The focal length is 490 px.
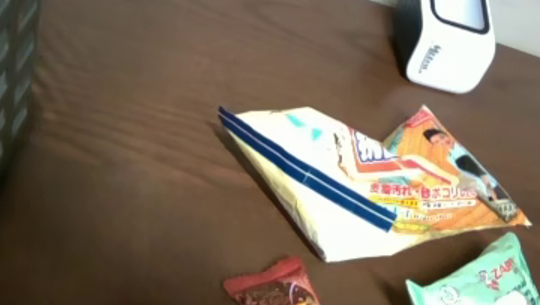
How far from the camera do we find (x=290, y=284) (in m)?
0.273

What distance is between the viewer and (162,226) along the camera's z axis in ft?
0.980

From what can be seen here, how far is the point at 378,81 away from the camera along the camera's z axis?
1.593 feet

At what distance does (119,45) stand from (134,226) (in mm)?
171

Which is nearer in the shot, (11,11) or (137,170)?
(11,11)

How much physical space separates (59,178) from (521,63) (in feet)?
1.871

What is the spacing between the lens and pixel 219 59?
42.8cm

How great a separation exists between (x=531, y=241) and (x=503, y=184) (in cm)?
6.2

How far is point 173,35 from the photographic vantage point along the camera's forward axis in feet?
1.412

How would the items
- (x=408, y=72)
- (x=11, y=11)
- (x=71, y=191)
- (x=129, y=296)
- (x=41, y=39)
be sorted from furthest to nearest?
(x=408, y=72) > (x=41, y=39) > (x=71, y=191) > (x=129, y=296) > (x=11, y=11)

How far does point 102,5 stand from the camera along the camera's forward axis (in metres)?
0.426

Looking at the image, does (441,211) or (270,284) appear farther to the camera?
(441,211)

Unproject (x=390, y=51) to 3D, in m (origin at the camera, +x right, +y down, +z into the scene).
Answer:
(0.131, -0.109, 0.532)

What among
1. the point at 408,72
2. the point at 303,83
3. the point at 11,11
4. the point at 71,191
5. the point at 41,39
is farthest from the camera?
the point at 408,72

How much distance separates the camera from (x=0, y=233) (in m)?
0.264

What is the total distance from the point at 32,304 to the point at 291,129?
0.175 meters

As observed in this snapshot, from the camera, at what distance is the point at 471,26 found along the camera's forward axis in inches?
19.08

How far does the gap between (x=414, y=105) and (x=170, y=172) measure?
10.35 inches

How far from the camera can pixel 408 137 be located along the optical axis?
1.234 ft

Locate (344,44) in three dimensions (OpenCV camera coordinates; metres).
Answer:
(0.078, -0.112, 0.512)

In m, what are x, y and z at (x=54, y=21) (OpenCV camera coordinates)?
(-0.168, -0.102, 0.393)

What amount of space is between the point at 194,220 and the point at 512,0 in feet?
1.671

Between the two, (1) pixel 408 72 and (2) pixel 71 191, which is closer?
(2) pixel 71 191
